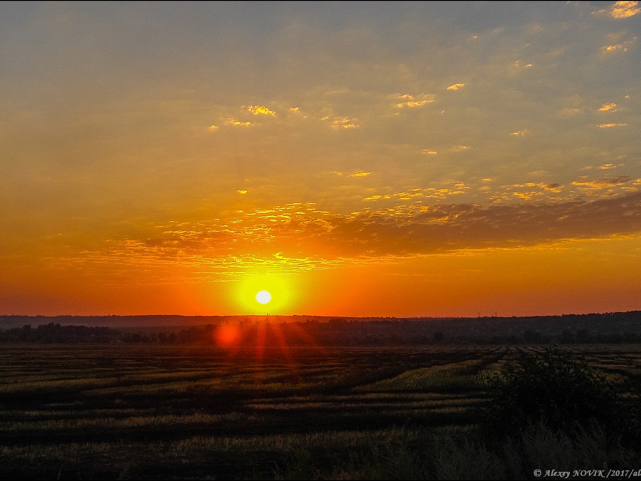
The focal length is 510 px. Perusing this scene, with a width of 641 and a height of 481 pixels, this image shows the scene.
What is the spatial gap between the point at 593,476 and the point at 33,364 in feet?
244

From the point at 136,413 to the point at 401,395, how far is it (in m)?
18.0

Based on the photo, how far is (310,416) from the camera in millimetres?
27785

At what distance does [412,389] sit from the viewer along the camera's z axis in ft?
133

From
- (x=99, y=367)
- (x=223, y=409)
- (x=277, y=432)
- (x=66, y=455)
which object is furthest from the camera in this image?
(x=99, y=367)

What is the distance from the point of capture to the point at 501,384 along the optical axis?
574 inches

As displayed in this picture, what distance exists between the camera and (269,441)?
2134 centimetres

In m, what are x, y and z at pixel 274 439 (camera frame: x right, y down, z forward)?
(-1.97, 8.48, 21.64)

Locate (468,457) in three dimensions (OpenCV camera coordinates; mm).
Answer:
(2748, 4025, 9341)

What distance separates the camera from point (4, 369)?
6038 cm

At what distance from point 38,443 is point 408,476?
19225 mm

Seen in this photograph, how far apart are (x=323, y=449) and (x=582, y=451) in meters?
11.1

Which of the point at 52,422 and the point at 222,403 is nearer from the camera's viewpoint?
the point at 52,422

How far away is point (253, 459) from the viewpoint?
18.5 m

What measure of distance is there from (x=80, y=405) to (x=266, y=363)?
135 ft

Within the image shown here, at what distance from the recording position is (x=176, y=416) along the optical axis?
92.3ft

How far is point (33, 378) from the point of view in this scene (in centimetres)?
4886

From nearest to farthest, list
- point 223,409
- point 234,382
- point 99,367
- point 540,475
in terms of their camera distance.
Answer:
point 540,475, point 223,409, point 234,382, point 99,367

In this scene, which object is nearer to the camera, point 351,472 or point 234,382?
point 351,472

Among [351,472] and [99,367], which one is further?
[99,367]

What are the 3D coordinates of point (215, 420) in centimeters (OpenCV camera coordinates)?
(-552, 948, 2679)

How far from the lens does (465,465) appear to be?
343 inches

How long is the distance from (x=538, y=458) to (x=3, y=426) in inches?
1028
